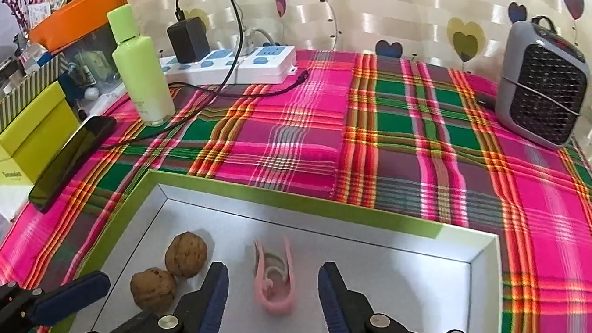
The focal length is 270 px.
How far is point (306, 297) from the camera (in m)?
0.150
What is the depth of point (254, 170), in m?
0.220
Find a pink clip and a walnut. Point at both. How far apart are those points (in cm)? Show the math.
Pink clip: at (276, 295), depth ~ 13.8 cm
Walnut: at (186, 255), depth ~ 15.6 cm
Gap in the image plane ~ 5.7 cm
Depth gap = 15.6 - 13.8 = 1.8 cm
Distance = sqrt(gap in the image plane**2 + depth gap**2) = sqrt(5.7**2 + 1.8**2) = 6.0 cm
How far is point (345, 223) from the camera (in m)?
0.154
